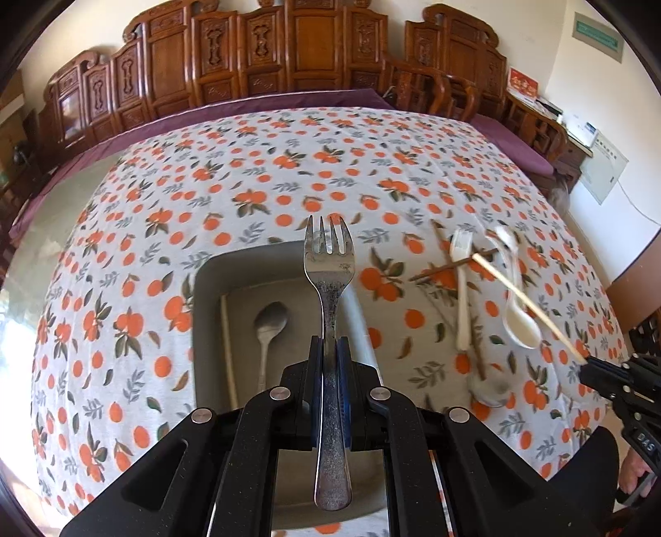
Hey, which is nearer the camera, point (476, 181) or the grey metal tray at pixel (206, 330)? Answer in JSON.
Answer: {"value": "grey metal tray at pixel (206, 330)"}
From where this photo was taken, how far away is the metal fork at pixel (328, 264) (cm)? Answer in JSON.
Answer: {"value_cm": 14.0}
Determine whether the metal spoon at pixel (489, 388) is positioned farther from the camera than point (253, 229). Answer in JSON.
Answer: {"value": false}
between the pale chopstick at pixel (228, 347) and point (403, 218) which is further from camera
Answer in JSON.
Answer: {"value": "point (403, 218)"}
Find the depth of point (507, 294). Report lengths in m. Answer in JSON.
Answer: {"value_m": 0.257}
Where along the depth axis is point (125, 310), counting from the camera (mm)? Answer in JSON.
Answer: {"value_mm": 217}
